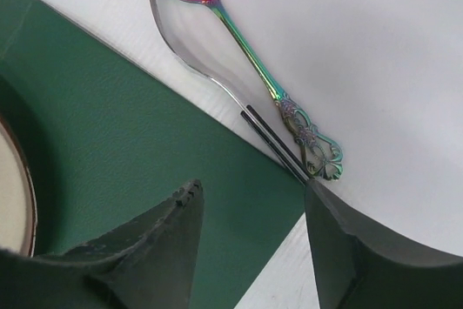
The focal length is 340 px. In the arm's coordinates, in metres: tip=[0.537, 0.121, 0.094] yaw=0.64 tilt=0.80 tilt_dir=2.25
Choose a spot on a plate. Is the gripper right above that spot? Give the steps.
Plate: pixel (7, 218)
Going straight down, the gripper lands at: (259, 163)
Gap right in the picture ≈ -0.167 m
Gap up in the picture ≈ -0.037 m
Picture right, in the arm's axes = (cos(yaw), sin(yaw)) = (cos(0.64), sin(0.64)) = (0.802, 0.597)
Picture up, in the arm's axes = (-sin(yaw), cos(yaw)) = (-0.597, 0.802)
Move = gap right × picture right + gap up × picture up = -0.167 × (0.802, 0.597) + (-0.037) × (-0.597, 0.802) = (-0.112, -0.129) m
New position = tip + move = (0.537, 0.121) + (-0.112, -0.129) = (0.425, -0.008) m
Length of the move = √((-0.112)² + (-0.129)²) = 0.171 m
Lined up (within 0.02 m)? 0.171 ≥ 0.02, so no
